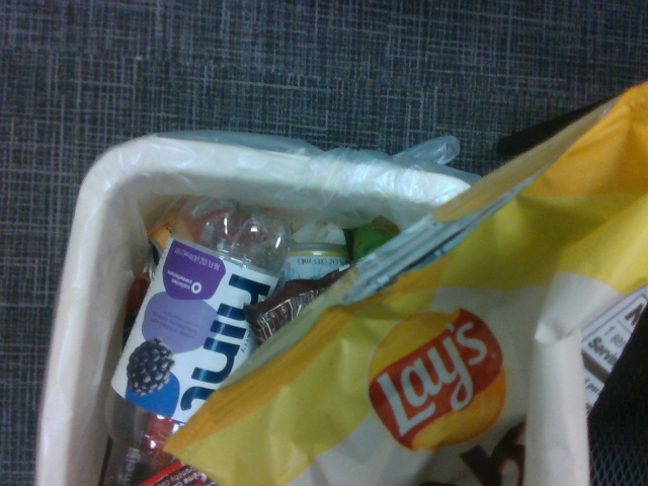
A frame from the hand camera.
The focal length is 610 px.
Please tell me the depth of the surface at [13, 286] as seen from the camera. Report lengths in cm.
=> about 66.1 centimetres
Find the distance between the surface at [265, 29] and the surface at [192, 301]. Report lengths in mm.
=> about 434 millimetres
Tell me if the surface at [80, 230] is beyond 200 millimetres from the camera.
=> yes
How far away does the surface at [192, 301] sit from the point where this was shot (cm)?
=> about 34.2 centimetres
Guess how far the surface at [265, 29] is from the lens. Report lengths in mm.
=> about 685 millimetres
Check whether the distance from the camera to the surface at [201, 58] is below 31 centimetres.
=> no
